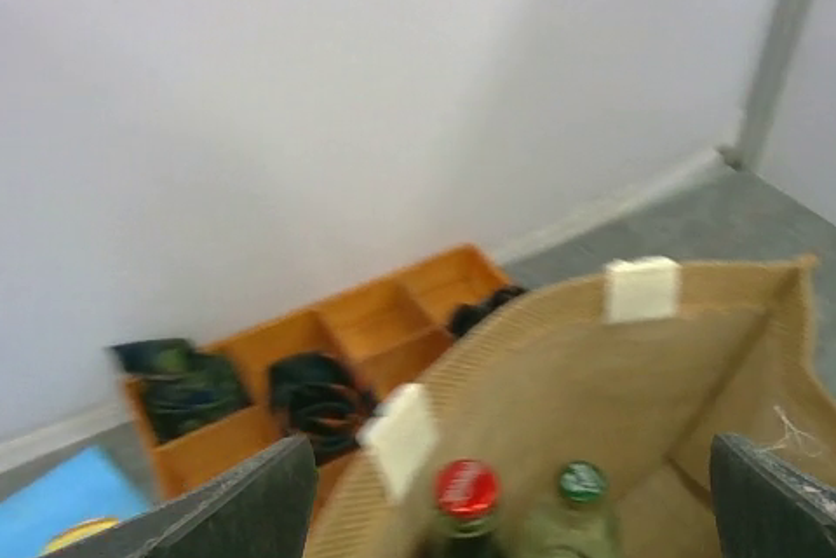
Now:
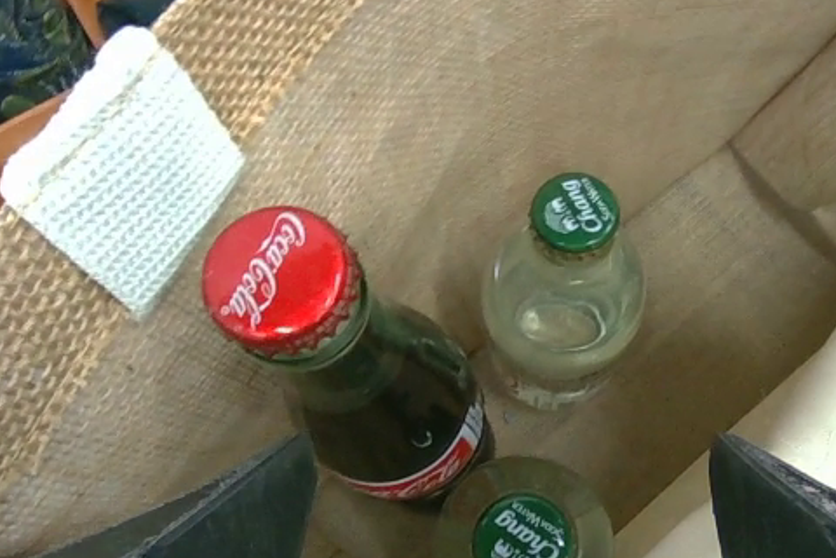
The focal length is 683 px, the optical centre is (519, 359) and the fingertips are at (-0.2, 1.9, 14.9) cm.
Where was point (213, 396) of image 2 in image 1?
out of view
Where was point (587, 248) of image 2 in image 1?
[590, 501]
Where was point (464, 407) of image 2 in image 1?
out of view
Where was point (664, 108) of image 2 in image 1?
[623, 431]
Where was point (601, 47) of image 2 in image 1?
[583, 395]
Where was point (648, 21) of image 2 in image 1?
[608, 382]
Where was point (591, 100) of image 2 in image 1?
[578, 425]
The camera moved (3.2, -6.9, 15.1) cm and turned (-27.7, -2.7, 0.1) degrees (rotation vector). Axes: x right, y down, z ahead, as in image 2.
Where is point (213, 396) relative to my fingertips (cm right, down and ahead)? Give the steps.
Match in image 1: out of view, so can't triangulate
Estimated depth ≈ 16.2 cm
Right of the camera = (x − centre x) × depth / focal length = (213 − 519) × 16.2 / 683 = -7.3 cm
Down from the camera = (y − centre y) × depth / focal length = (396 − 359) × 16.2 / 683 = 0.9 cm
Offset = (right, down, depth) − fingertips = (-7.3, 0.9, 16.2) − (-0.2, 1.9, 14.9) = (-7.1, -1.0, 1.3) cm
Is that point where the fingertips would close? no
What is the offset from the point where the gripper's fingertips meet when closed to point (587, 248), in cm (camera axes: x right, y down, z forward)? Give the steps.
Match in image 1: (590, 501)
Lens distortion: small
Corrected for the turn = (590, 501) rotated by (27.7, 2.7, -0.1) degrees = (625, 163)
Disparity in y = 163 − 248 = -85 px
Pixels from centre = 163 − 359 = -196 px
Depth = (focal length × move down − pixels from centre × move ahead) / disparity = (683 × (-6.9) − (-196) × 15.1) / (-85) = (-4712.7 − (-2959.6)) / (-85) = -1753.1 / (-85) = 20.6 cm
Right of the camera = (x − centre x) × depth / focal length = (587 − 519) × 20.6 / 683 = 2.1 cm
Down from the camera = (y − centre y) × depth / focal length = (248 − 359) × 20.6 / 683 = -3.3 cm
Offset = (right, down, depth) − fingertips = (2.1, -3.3, 20.6) − (-0.2, 1.9, 14.9) = (2.3, -5.2, 5.7) cm
Is that point where the fingertips would close? no
